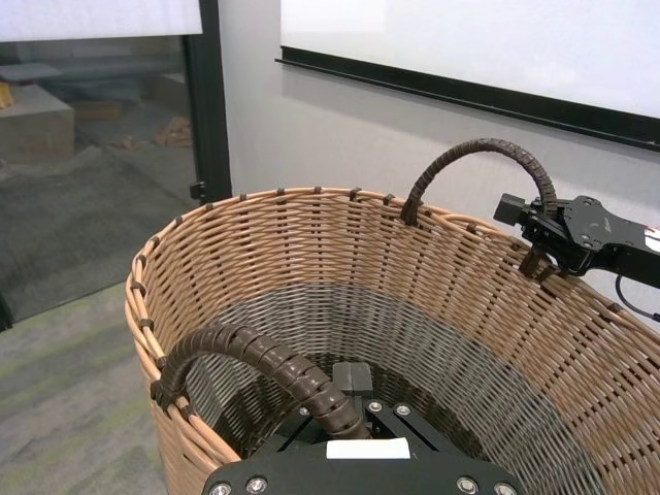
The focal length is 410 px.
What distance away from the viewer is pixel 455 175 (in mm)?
1136

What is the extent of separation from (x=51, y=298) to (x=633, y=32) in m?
2.081

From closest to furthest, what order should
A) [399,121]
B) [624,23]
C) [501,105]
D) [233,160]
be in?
1. [624,23]
2. [501,105]
3. [399,121]
4. [233,160]

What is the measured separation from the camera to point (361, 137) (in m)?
1.331

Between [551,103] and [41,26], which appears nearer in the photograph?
[551,103]

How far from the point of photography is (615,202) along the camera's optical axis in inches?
35.03

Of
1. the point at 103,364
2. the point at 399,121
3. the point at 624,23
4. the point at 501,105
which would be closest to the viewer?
the point at 624,23

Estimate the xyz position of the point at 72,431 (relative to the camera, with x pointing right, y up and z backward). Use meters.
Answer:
(-0.795, -0.566, -1.261)

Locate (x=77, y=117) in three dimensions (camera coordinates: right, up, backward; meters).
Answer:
(-0.913, 0.497, -1.480)

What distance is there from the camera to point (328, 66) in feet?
4.306

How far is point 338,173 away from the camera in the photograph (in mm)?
1463

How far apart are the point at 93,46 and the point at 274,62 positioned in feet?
2.086

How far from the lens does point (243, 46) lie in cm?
159.5

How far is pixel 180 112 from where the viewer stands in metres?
1.752

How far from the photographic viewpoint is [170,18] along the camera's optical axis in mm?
1514

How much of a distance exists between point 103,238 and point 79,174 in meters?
0.305

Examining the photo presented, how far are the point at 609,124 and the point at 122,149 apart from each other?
164.9 centimetres

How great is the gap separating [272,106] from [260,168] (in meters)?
0.306

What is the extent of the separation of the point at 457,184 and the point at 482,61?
31.8 centimetres

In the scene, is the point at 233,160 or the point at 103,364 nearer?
the point at 103,364

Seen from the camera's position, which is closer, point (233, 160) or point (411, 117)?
point (411, 117)

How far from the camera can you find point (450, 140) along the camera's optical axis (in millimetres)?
1111

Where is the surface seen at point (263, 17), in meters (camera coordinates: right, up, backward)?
(-0.224, 0.851, -1.456)
